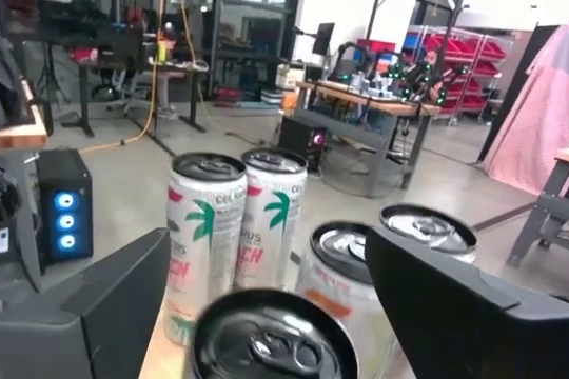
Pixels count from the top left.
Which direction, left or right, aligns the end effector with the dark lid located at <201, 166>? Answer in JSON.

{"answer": "left"}

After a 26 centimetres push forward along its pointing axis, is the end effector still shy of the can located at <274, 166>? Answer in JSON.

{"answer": false}

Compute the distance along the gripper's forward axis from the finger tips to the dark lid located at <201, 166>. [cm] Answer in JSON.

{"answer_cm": 13.3}

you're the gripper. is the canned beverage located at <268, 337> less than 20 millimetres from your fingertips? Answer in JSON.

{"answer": false}

